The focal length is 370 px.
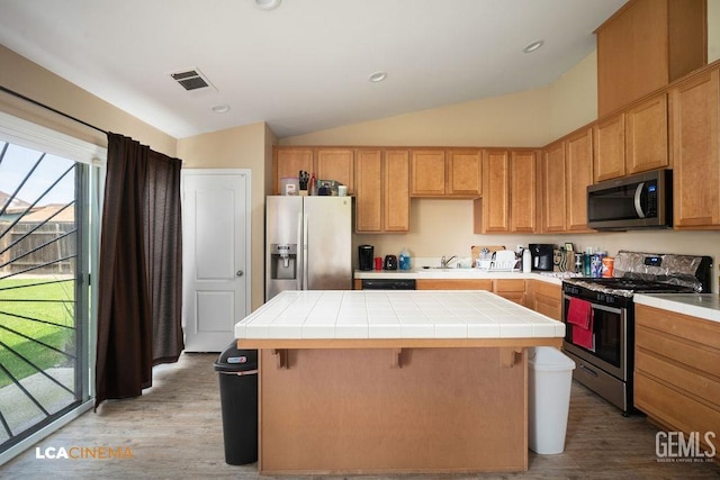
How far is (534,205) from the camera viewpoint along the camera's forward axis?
425 centimetres

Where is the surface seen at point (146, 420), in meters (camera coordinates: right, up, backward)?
(-1.46, -1.24, -2.51)

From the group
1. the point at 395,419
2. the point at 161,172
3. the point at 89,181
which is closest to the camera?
the point at 395,419

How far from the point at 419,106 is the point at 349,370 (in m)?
3.42

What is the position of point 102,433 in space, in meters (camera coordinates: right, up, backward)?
(-1.67, -1.25, -2.37)

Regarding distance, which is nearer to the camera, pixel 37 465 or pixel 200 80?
pixel 37 465

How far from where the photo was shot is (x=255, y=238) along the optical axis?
153 inches

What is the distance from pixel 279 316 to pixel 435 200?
318 centimetres

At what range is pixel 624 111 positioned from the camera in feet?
9.45

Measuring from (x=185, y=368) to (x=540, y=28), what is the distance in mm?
4343

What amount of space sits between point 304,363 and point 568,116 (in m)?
4.08

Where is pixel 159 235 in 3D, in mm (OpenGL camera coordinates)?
(-1795, 40, -3266)

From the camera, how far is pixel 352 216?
13.6 ft

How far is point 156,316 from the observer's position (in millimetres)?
3305

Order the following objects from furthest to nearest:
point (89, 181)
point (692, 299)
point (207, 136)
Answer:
point (207, 136) → point (89, 181) → point (692, 299)

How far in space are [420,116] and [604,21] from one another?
1.97 m

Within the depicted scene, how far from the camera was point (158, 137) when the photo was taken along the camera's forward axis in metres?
3.50

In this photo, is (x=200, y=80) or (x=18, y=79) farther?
(x=200, y=80)

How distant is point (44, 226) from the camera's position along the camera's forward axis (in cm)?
239

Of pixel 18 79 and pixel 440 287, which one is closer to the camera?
pixel 18 79

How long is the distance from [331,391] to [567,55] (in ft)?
12.9

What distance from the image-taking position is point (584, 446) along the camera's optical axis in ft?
7.19

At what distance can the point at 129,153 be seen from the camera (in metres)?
2.79
